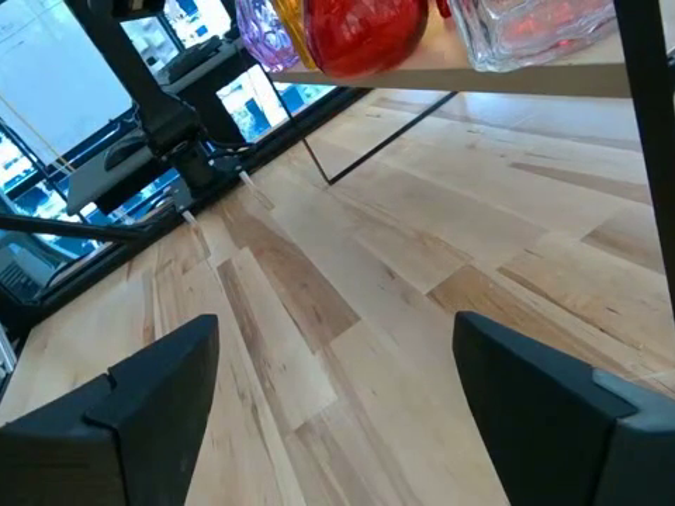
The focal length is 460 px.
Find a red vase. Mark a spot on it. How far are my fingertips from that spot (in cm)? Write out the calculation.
Where the fingertips would meet: pixel (340, 332), depth ≈ 10.9 cm
Red vase: pixel (363, 33), depth ≈ 23.6 cm
Ahead = object depth - fingertip depth = 23.6 - 10.9 = 12.7 cm
Right of the fingertips ≈ 2.5 cm
Down from the fingertips ≈ -13.4 cm
Total distance = √(ahead² + right² + down²) = √(12.7² + 2.5² + (-13.4)²) = 18.6 cm
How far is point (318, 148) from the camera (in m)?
0.66
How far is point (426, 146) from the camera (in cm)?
49.0
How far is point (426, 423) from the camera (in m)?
0.24
